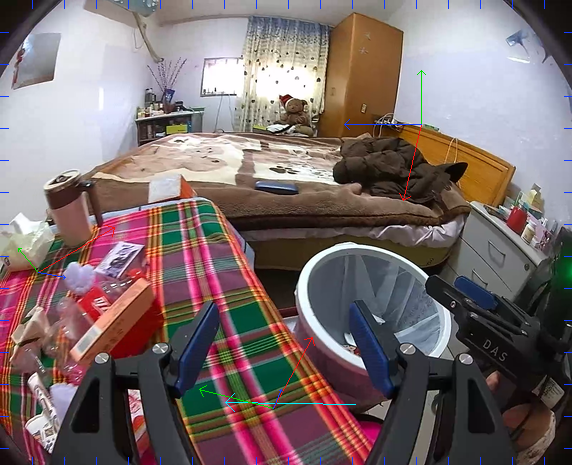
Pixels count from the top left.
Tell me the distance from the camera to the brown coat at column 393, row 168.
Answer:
77.5 cm
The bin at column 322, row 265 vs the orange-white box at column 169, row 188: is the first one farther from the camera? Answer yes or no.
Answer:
No
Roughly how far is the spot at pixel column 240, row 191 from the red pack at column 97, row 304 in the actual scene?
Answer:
53.6 cm
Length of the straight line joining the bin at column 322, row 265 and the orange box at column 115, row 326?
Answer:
28.6 cm
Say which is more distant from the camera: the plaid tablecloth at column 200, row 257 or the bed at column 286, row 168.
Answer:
The bed
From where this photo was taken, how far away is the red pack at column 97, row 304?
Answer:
14.9 cm
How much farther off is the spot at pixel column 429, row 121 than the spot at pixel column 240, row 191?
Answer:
56.1 cm
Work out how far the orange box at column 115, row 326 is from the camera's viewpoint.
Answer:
14.0 cm
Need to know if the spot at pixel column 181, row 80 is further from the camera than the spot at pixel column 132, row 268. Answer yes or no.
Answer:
Yes
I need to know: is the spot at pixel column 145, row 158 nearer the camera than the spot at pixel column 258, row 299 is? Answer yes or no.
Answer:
No
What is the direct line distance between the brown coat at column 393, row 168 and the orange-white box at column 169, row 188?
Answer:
80.2 cm
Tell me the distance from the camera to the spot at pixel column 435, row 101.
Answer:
108.6 cm
